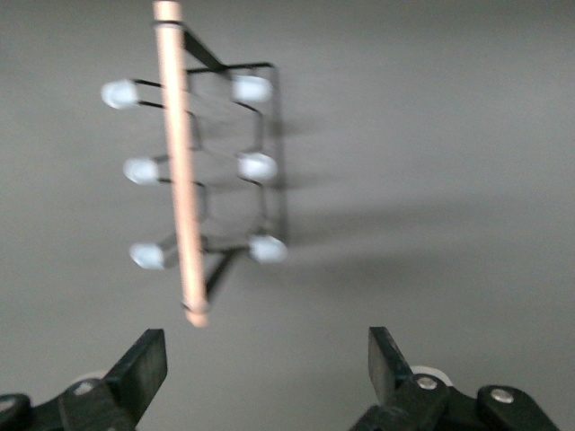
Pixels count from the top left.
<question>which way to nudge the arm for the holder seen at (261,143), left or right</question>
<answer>left</answer>
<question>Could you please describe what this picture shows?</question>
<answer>A blurry black wire rack with white rounded tips and a light wooden rod is seen against a plain grey surface, with two black gripper fingers at the bottom edge.</answer>
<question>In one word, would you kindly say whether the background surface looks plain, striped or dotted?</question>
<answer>Plain</answer>
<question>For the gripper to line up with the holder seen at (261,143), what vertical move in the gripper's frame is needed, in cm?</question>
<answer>up: 13.2 centimetres</answer>
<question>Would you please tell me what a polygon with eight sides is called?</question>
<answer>An octagon</answer>
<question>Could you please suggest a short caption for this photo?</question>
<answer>Gripper facing a wire rack</answer>
